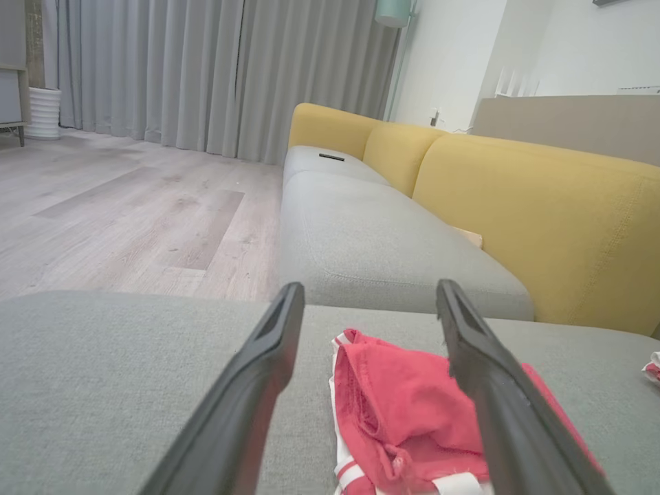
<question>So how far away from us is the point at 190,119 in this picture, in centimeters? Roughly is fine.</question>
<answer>348 cm.</answer>
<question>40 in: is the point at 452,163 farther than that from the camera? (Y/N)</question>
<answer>Y.</answer>
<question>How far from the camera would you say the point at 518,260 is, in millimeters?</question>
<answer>871 mm.</answer>
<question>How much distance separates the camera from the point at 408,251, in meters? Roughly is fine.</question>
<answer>0.76 m.</answer>
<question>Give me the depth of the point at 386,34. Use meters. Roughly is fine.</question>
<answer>3.40 m.</answer>
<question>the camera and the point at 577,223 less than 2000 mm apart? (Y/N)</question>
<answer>Y.</answer>
